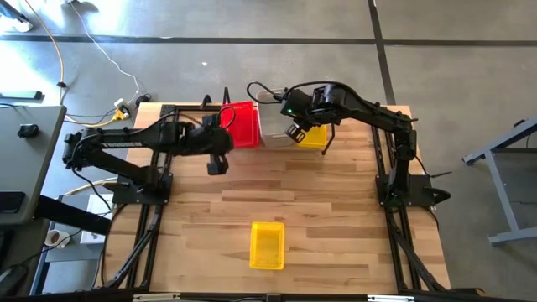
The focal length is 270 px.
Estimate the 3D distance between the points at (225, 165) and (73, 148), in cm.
39.6
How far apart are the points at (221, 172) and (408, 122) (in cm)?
52.2
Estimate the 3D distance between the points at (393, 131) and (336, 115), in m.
0.160
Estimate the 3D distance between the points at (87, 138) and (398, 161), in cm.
82.9
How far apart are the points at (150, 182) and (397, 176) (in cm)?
81.6
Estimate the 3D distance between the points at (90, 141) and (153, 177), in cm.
29.7
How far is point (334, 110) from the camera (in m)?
0.601
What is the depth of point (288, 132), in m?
0.769
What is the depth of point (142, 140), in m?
0.660
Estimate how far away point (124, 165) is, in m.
0.827
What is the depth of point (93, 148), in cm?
65.3
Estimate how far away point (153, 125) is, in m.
0.676
